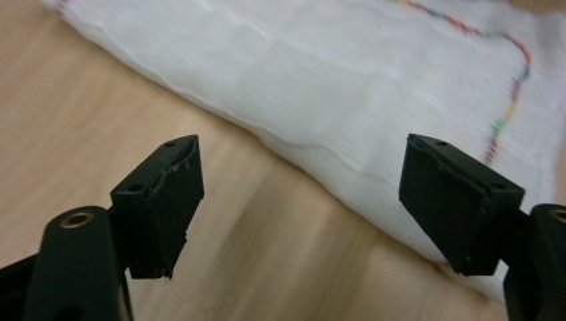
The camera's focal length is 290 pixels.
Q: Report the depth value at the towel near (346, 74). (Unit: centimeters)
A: Close to 14.7 cm.
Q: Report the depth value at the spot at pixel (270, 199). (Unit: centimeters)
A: Close to 12.7 cm.
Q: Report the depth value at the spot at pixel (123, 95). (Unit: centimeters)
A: Close to 14.7 cm.
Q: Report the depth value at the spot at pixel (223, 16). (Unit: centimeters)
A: Close to 16.1 cm.
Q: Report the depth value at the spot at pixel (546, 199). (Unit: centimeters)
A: Close to 12.7 cm.
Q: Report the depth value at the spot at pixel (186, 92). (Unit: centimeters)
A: Close to 14.4 cm.
